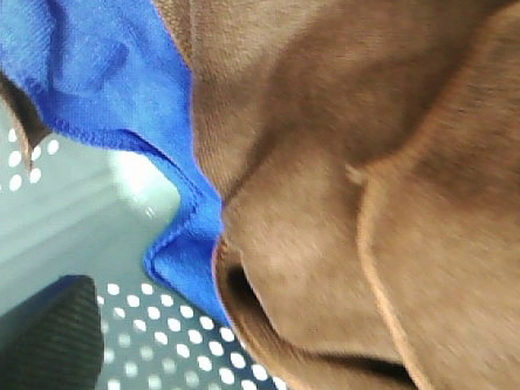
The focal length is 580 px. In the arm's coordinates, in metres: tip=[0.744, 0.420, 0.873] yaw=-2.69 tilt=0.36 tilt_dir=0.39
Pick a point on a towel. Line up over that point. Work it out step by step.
Towel: at (81, 39)
Where the gripper would land: (397, 193)
Error right in the picture ≈ -0.122 m
Error up in the picture ≈ 0.038 m
Picture right, in the arm's axes = (cos(yaw), sin(yaw)) = (cos(-2.69), sin(-2.69)) = (-0.900, -0.436)
Picture up, in the arm's axes = (-sin(yaw), cos(yaw)) = (0.436, -0.900)
Move = error right · picture right + error up · picture up = -0.122 · (-0.900, -0.436) + 0.038 · (0.436, -0.900) = (0.126, 0.019) m
New position = tip + move = (0.744, 0.420) + (0.126, 0.019) = (0.870, 0.439) m
Distance to move = √(0.126² + 0.019²) = 0.127 m
Lined up before the move (within 0.02 m)? 0.127 ≥ 0.02, so no
